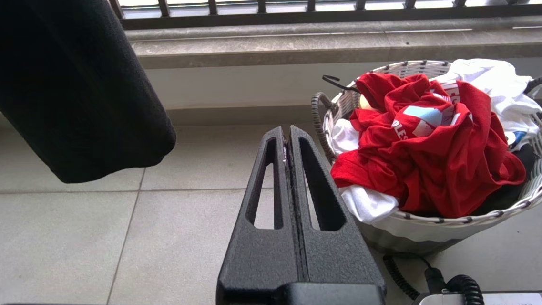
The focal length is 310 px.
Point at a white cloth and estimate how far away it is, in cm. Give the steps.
Position in the image: (487, 73)
Opposite edges: (459, 59), (538, 129)
Apparent size = √((538 - 459)² + (129 - 59)²) = 106 px
True size ≈ 18.2 cm
Distance from the camera = focal length × true size / apparent size = 310 × 18.2 / 106 = 53.2 cm
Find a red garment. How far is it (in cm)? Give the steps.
Position in the image: (432, 158)
Opposite edges: (416, 213), (453, 82)
Apparent size = √((453 - 416)² + (213 - 82)²) = 136 px
True size ≈ 20.1 cm
Distance from the camera = focal length × true size / apparent size = 310 × 20.1 / 136 = 45.8 cm
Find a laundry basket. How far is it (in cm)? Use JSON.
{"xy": [406, 232], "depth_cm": 48.8}
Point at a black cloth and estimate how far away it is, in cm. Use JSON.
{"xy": [502, 199], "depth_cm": 45.6}
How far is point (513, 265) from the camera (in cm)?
69.4
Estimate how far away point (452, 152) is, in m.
0.405
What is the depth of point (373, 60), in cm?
79.6
